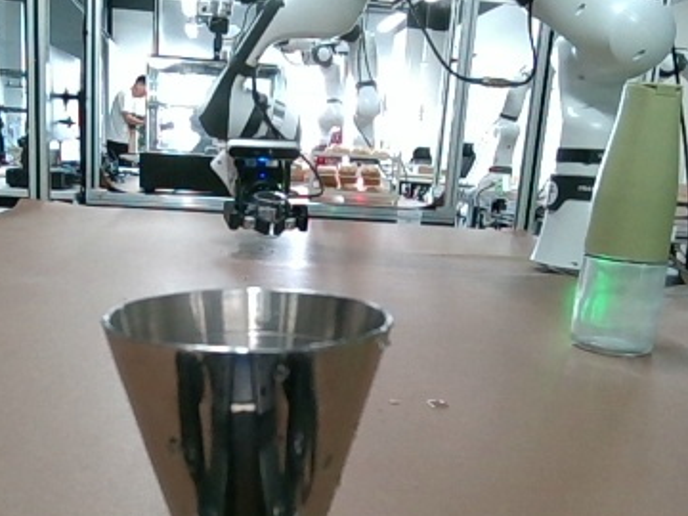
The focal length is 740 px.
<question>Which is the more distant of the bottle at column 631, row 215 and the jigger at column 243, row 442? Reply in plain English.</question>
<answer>I think the bottle.</answer>
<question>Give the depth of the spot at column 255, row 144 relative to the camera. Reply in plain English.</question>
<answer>118.2 centimetres.</answer>
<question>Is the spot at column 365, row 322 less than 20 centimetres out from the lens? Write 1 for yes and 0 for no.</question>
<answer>1</answer>
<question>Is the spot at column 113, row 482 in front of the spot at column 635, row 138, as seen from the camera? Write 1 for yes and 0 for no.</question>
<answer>1</answer>
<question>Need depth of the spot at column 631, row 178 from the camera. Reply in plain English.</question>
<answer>About 64.8 centimetres.</answer>
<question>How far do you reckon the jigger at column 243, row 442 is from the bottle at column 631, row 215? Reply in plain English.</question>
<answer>Roughly 60.5 centimetres.</answer>
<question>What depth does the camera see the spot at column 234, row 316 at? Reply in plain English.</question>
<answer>14.1 centimetres from the camera.</answer>
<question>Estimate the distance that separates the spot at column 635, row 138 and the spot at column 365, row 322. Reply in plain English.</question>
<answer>Roughly 58.3 centimetres.</answer>
